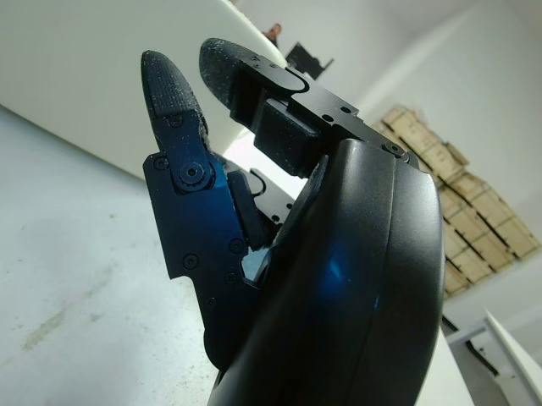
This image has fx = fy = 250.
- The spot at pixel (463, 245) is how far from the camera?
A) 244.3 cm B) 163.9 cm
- A)
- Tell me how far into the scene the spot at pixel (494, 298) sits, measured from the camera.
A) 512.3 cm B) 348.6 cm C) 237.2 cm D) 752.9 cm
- C)
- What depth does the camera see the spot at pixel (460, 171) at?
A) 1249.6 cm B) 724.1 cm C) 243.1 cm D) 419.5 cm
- C)
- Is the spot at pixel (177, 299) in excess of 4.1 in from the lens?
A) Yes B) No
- A)
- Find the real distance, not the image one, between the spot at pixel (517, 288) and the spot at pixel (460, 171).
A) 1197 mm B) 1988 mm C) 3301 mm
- A)
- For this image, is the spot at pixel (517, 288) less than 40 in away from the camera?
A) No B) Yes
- A)
